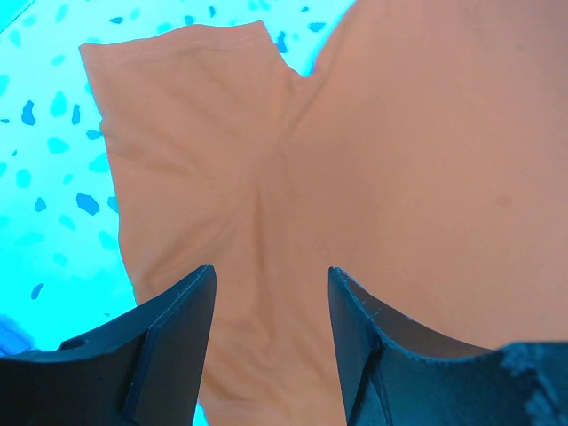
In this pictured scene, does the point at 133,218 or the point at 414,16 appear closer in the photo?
the point at 133,218

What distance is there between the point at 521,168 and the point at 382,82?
155 mm

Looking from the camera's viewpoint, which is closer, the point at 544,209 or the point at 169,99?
the point at 169,99

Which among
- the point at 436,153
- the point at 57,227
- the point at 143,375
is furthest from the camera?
the point at 436,153

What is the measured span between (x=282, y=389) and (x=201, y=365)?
0.605 ft

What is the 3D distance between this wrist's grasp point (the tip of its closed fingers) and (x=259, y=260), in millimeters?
137

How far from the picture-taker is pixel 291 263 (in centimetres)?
28.8

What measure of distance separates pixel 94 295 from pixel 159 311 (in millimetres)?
210

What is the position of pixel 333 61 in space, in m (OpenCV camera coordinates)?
(0.038, -0.134, 0.298)

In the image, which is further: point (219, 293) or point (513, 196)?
point (513, 196)

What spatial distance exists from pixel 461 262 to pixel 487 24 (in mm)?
224

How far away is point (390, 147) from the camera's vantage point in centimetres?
30.3

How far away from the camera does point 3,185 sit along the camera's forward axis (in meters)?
0.258

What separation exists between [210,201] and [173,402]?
19.9 cm

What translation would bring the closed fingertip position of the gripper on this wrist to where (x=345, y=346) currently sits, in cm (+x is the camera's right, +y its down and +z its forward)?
(2.5, 1.6, -4.2)

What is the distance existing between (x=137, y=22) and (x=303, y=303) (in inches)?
10.46

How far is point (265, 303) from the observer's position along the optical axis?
0.930ft

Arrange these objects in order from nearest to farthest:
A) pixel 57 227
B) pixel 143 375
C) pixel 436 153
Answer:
pixel 143 375 → pixel 57 227 → pixel 436 153

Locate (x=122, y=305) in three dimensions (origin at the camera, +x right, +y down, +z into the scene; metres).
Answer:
(-0.130, 0.070, 0.268)

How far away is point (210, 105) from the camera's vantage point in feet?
0.921

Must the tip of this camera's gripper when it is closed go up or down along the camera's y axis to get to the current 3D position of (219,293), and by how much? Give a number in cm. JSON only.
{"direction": "down", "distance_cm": 3.8}

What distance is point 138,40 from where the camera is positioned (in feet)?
0.901

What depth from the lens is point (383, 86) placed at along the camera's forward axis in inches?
11.97

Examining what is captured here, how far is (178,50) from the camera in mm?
277

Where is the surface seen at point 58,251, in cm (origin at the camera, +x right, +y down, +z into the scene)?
(-17.8, 2.7, 26.3)

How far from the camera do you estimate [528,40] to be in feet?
1.072

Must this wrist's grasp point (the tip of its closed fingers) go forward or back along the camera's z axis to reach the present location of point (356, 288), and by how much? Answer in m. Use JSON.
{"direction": "back", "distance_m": 0.032}
